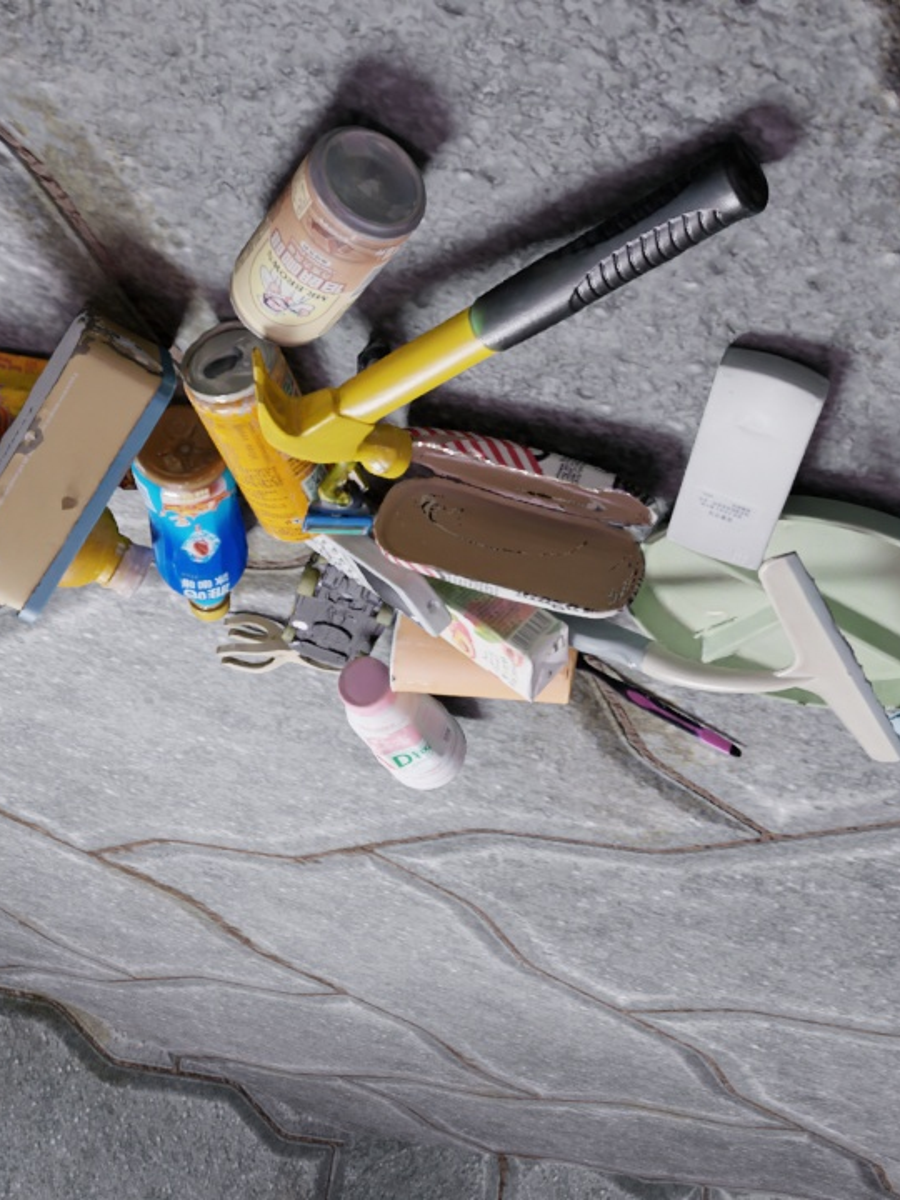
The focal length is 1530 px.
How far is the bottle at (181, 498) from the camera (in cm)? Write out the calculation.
Endpoints: (168, 405), (222, 618)
Physical size: about 14.6 cm
Apparent size = sqrt((222 - 168)^2 + (618 - 405)^2) = 220 px
Distance from the camera = focal length * physical size / apparent size = 1530 * 14.6 / 220 = 101.5 cm
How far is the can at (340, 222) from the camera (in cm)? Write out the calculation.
Endpoints: (396, 142), (254, 333)
Physical size: about 11.4 cm
Apparent size = sqrt((396 - 254)^2 + (333 - 142)^2) = 238 px
Distance from the camera = focal length * physical size / apparent size = 1530 * 11.4 / 238 = 73.3 cm
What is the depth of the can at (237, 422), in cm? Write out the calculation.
Endpoints: (198, 337), (309, 537)
Physical size: about 13.4 cm
Apparent size = sqrt((309 - 198)^2 + (537 - 337)^2) = 229 px
Distance from the camera = focal length * physical size / apparent size = 1530 * 13.4 / 229 = 89.5 cm
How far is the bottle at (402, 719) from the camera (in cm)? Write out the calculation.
Endpoints: (344, 667), (455, 778)
Physical size: about 11.9 cm
Apparent size = sqrt((455 - 344)^2 + (778 - 667)^2) = 157 px
Distance from the camera = focal length * physical size / apparent size = 1530 * 11.9 / 157 = 116.0 cm
